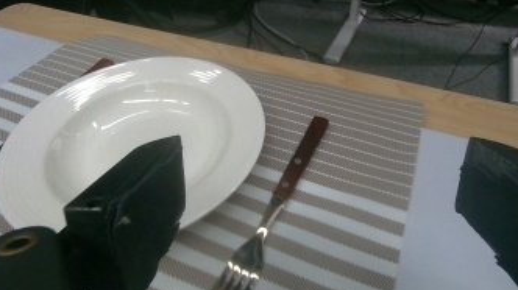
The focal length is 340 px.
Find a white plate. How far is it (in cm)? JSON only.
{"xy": [152, 99], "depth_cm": 34.2}
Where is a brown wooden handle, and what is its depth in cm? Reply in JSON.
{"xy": [300, 161], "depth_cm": 29.6}
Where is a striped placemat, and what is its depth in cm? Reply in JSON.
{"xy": [326, 281], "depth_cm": 23.4}
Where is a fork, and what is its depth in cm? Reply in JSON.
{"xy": [230, 289], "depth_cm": 23.0}
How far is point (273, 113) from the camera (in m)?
0.352
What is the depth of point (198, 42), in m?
0.483
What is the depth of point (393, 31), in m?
1.638
